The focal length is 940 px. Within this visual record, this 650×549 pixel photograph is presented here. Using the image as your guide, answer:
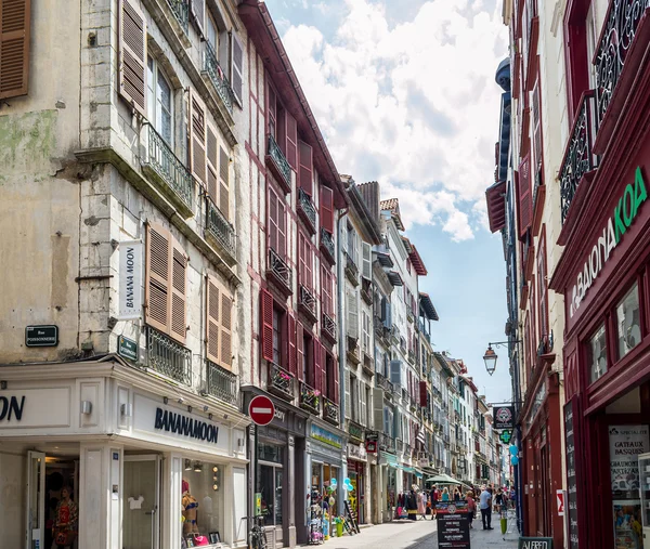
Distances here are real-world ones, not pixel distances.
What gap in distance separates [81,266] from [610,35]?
8002mm

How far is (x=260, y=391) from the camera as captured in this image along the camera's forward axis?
2131cm

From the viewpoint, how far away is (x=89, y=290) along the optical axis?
12664mm

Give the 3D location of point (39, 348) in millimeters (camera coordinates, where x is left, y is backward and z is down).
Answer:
(3836, -12641, 990)

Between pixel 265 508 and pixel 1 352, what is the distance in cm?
1126

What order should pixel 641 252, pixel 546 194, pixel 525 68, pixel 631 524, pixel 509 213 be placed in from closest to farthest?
pixel 641 252
pixel 631 524
pixel 546 194
pixel 525 68
pixel 509 213

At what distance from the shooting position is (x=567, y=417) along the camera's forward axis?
10922 mm

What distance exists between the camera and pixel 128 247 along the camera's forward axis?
515 inches

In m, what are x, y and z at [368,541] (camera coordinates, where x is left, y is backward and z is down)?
(-1.24, -26.69, 7.59)

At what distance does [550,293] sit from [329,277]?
18253 millimetres

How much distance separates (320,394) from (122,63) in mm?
16810

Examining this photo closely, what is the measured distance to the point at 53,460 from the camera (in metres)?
13.5

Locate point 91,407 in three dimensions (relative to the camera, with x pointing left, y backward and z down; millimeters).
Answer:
(3063, -12344, 1748)

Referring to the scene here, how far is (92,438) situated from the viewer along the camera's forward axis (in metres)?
12.3

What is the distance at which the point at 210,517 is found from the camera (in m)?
18.3

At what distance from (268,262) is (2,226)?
35.2 feet

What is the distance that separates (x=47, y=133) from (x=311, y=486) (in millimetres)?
16567

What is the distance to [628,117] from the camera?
6152 mm

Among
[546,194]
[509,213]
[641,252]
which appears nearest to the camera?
[641,252]

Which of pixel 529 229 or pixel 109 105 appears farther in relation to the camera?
pixel 529 229

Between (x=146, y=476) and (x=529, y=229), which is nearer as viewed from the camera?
(x=146, y=476)

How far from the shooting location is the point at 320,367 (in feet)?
96.0

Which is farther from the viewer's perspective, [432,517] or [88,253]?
[432,517]
